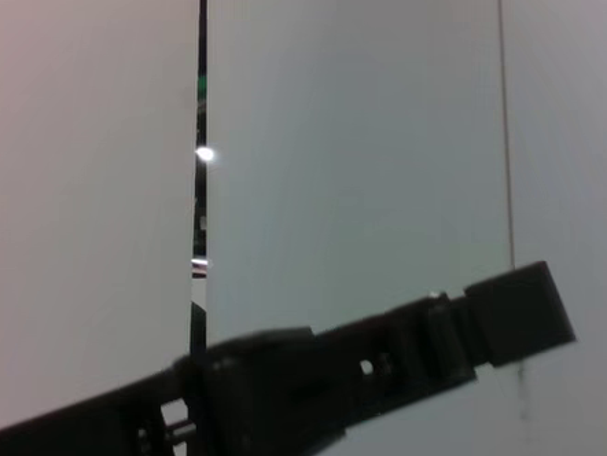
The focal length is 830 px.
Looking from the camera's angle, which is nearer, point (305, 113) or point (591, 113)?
point (591, 113)

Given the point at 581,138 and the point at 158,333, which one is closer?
the point at 581,138

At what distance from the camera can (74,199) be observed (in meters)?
0.795

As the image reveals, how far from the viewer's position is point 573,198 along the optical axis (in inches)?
20.26

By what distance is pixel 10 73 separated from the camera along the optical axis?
77.9 centimetres

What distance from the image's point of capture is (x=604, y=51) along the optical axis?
51.1 centimetres

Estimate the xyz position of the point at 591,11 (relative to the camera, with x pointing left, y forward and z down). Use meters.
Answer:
(-0.180, 0.523, -0.135)

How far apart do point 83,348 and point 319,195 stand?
266 mm

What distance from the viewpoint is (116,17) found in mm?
853

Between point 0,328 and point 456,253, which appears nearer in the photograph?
point 456,253

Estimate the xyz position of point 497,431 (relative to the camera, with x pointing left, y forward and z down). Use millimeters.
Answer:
(-127, 537, 134)

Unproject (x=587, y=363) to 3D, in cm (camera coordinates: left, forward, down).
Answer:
(-17.1, 49.2, 8.1)

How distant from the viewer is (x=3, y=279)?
2.445 feet

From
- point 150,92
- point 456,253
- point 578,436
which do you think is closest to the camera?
point 578,436

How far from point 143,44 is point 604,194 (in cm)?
53.0

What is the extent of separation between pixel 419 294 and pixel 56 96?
0.408m

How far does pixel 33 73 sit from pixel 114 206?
140 millimetres

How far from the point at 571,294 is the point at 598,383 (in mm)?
57

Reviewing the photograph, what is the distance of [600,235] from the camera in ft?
1.627

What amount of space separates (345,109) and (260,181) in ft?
0.421

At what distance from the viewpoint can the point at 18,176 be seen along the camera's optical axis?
0.767 metres

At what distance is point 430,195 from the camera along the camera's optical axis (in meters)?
0.613

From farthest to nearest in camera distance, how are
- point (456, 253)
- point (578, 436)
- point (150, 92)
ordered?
1. point (150, 92)
2. point (456, 253)
3. point (578, 436)
